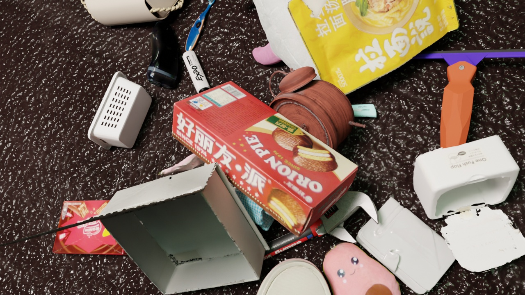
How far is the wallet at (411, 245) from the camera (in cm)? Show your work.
Opposite edges: (371, 218), (439, 279)
Physical size parallel to the image plane ~ 12.4 cm
Size in pixels = sqrt((439 - 371)**2 + (279 - 218)**2) = 91 px
Focal length ~ 380 px
Depth = focal length * physical size / size in pixels = 380 * 12.4 / 91 = 51.8 cm
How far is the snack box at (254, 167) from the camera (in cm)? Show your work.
Opposite edges: (192, 95), (330, 207)
Physical size parallel to the image plane ~ 24.0 cm
Size in pixels = sqrt((330 - 192)**2 + (207 - 95)**2) = 178 px
Depth = focal length * physical size / size in pixels = 380 * 24.0 / 178 = 51.2 cm
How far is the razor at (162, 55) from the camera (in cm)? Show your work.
Opposite edges: (167, 24), (160, 86)
Physical size parallel to the image plane ~ 11.8 cm
Size in pixels = sqrt((167 - 160)**2 + (86 - 24)**2) = 62 px
Depth = focal length * physical size / size in pixels = 380 * 11.8 / 62 = 72.3 cm
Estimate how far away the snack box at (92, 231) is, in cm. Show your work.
Opposite edges: (53, 252), (125, 252)
Physical size parallel to the image plane ~ 12.2 cm
Size in pixels = 125 - 53 = 72 px
Depth = focal length * physical size / size in pixels = 380 * 12.2 / 72 = 64.4 cm
